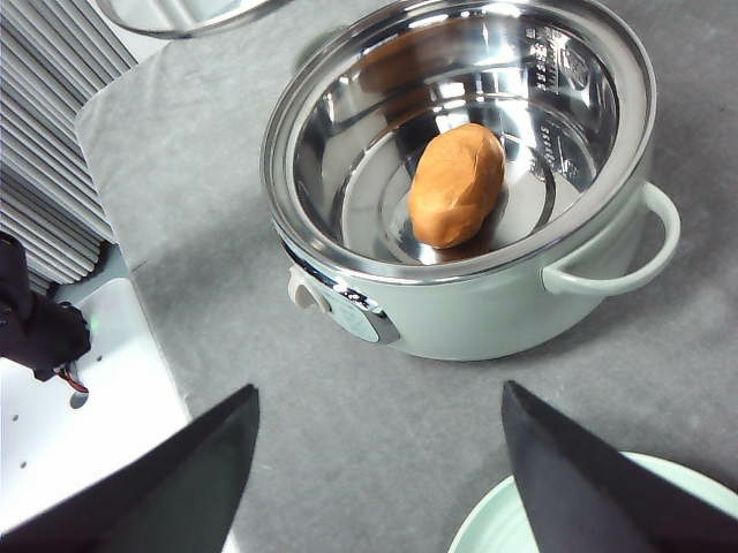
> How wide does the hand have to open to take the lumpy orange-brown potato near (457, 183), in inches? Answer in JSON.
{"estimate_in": 2.3}
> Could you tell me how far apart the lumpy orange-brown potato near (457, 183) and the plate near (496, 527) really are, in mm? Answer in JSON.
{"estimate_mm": 211}
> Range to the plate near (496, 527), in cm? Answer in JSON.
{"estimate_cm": 31.4}
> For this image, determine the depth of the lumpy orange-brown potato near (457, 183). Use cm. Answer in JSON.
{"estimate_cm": 33.2}
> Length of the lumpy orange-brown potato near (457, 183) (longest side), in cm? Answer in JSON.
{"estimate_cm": 8.9}
